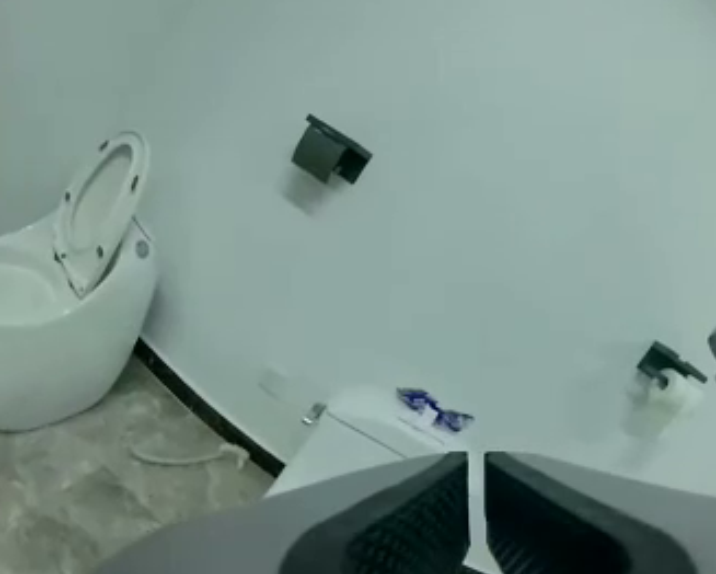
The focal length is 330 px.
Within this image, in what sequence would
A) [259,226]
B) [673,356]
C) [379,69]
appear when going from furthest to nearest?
[259,226] > [379,69] > [673,356]

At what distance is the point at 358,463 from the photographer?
675mm

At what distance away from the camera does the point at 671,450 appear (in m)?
0.654

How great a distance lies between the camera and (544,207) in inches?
29.59

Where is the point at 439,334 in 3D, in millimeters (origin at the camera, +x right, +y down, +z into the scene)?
(218, 131, 888)

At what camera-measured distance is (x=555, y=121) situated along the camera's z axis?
71.7 cm

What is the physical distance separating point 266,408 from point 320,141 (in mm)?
856

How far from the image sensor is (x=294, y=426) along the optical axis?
1.102 meters

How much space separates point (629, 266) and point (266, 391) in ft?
3.902

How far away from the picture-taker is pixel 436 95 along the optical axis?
32.66 inches

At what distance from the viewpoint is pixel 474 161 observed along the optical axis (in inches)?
31.87

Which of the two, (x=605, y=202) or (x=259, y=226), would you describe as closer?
(x=605, y=202)

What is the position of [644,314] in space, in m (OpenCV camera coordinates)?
(0.769, 0.075, 0.669)

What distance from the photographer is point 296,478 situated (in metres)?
0.695

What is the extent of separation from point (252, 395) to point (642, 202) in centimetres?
135.7

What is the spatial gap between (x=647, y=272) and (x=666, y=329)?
0.186 m

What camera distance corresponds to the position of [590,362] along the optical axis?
29.14 inches

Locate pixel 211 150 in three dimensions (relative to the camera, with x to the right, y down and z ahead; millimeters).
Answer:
(-513, -451, 1114)

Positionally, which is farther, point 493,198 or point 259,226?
point 259,226

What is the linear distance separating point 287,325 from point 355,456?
494 mm

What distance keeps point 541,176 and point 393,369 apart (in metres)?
0.685

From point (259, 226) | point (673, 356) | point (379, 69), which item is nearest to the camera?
point (673, 356)

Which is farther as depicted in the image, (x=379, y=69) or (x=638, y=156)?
(x=379, y=69)
